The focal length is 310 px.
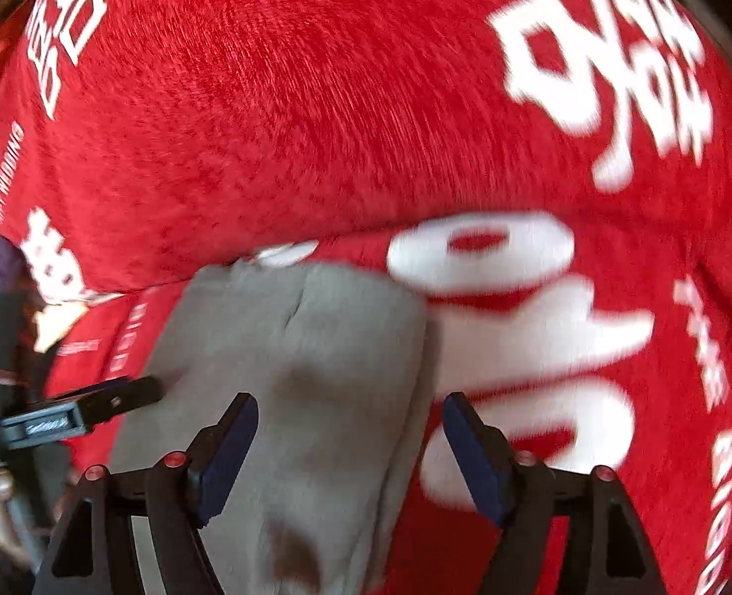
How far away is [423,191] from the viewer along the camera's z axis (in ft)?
0.60

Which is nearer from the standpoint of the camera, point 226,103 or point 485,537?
point 485,537

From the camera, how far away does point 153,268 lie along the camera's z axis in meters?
0.30

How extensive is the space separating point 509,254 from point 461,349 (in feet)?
0.24

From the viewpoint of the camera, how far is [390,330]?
0.17 m

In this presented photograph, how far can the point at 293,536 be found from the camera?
0.357ft

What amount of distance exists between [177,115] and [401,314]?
20.0 centimetres

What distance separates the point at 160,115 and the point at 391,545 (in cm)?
30.1

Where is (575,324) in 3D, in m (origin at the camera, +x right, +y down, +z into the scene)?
(0.127, 0.014, 0.154)

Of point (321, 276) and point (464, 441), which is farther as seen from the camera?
point (321, 276)

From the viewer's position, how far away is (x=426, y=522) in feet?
0.40

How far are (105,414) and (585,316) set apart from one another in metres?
0.30

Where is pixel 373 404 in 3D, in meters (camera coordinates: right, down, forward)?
(0.004, 0.054, 0.149)

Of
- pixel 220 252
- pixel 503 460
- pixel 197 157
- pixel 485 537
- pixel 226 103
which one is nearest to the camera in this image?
pixel 503 460

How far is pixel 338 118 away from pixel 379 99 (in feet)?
0.08

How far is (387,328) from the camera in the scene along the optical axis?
6.84 inches

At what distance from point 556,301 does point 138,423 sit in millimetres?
302

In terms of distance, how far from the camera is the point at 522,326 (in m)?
0.17

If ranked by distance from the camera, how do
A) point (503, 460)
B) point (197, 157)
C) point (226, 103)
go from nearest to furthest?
point (503, 460) < point (226, 103) < point (197, 157)

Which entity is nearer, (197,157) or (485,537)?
(485,537)

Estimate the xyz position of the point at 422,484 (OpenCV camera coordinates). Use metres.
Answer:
(0.030, 0.095, 0.135)

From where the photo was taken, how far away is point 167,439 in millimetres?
156

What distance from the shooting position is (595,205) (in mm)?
158
